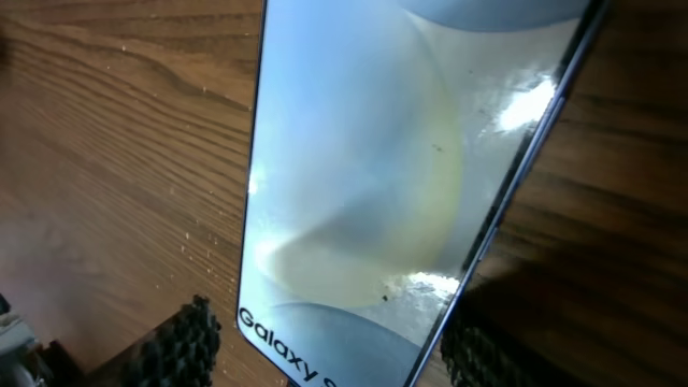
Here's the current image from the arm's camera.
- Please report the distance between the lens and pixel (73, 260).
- Approximately 28.2 centimetres
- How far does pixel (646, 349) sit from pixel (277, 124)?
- Approximately 10.1 centimetres
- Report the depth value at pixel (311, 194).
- Approximately 9.9 centimetres
